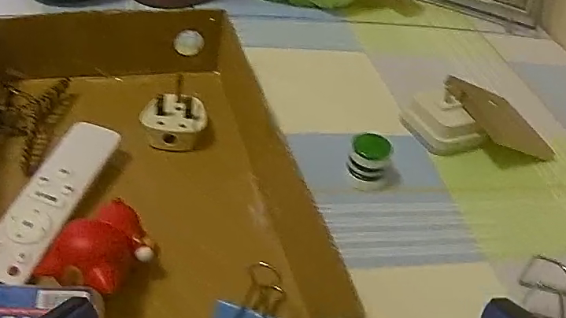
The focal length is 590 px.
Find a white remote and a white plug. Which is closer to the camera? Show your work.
White remote: at (48, 200), depth ≈ 35.9 cm
White plug: at (175, 123), depth ≈ 43.7 cm
Depths: 35.9 < 43.7
Closer: white remote
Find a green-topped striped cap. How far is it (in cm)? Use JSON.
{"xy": [371, 164], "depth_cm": 42.5}
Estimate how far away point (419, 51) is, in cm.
63.0
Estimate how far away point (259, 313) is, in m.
0.34
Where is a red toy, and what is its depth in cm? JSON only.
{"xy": [99, 247], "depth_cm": 30.8}
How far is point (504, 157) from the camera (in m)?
0.49
